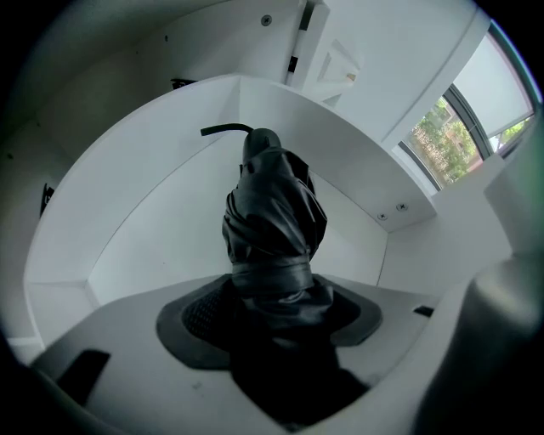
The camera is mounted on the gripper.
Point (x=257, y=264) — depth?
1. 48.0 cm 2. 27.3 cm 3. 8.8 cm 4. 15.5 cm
3. 8.8 cm
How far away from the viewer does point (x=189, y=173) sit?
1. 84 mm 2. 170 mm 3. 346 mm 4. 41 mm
2. 170 mm
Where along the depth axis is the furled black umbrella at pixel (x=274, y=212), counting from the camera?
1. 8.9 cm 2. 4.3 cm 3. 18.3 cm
1. 8.9 cm
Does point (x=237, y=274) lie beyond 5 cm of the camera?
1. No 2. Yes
2. Yes
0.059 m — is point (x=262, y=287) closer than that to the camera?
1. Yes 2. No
2. No
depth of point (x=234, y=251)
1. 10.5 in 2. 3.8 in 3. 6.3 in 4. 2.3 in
2. 3.8 in
